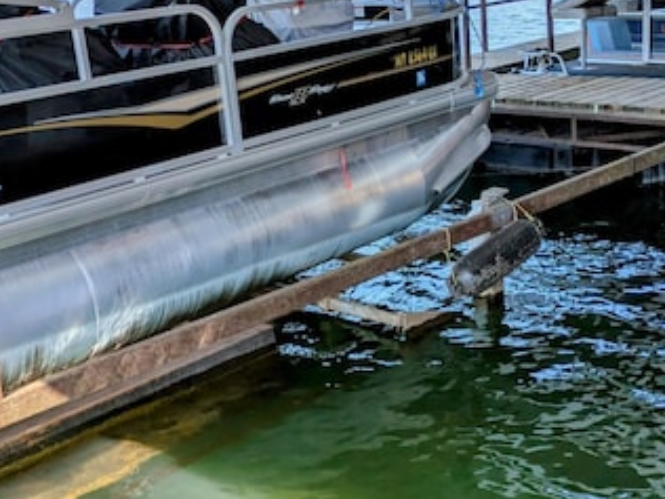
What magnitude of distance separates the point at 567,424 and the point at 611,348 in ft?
3.59

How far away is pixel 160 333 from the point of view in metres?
5.10

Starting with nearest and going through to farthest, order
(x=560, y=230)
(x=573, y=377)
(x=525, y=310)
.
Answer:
(x=573, y=377), (x=525, y=310), (x=560, y=230)

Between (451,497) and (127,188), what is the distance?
224cm

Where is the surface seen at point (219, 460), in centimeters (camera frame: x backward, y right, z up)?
(-552, -60, -113)

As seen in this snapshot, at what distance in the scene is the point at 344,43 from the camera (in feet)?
20.7

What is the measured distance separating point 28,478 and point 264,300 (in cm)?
166

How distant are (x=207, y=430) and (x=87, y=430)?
0.69 m

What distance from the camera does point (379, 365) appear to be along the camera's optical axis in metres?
6.56

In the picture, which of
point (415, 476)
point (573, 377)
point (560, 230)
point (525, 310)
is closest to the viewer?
point (415, 476)

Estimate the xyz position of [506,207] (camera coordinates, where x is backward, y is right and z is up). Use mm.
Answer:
(-6515, 1137, 275)

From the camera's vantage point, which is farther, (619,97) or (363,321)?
(619,97)

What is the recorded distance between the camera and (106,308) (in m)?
4.98

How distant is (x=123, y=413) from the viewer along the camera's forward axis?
6.09 m

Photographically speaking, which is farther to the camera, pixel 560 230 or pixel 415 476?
pixel 560 230

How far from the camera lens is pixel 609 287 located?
7593mm

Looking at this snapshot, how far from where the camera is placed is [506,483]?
16.5 ft

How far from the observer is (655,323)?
6869mm

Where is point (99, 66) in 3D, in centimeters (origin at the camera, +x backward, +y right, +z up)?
(-557, -126, 100)

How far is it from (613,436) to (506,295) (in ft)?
7.25

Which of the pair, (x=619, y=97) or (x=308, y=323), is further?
(x=619, y=97)

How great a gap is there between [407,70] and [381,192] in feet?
3.44

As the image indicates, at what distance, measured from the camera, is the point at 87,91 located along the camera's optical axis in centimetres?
505
